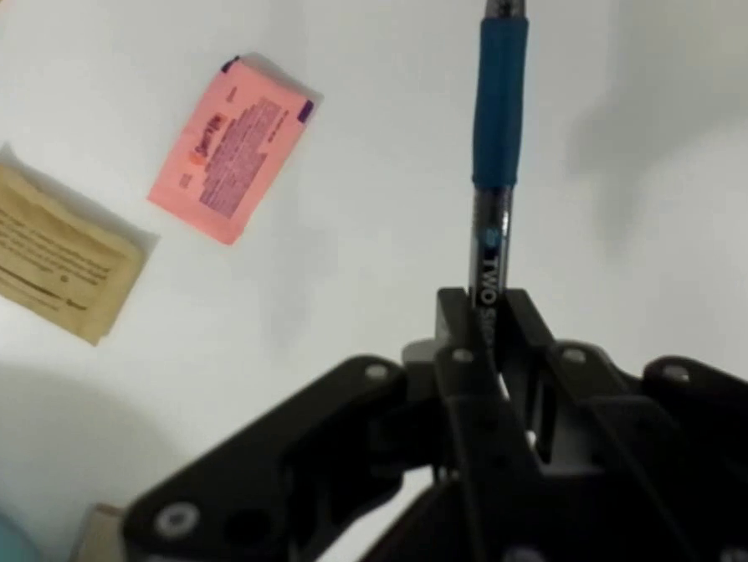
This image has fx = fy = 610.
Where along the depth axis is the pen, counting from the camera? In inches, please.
around 5.6 inches
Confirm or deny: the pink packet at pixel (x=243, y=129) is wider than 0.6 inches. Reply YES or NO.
YES
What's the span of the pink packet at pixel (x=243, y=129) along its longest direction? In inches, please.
around 2.3 inches
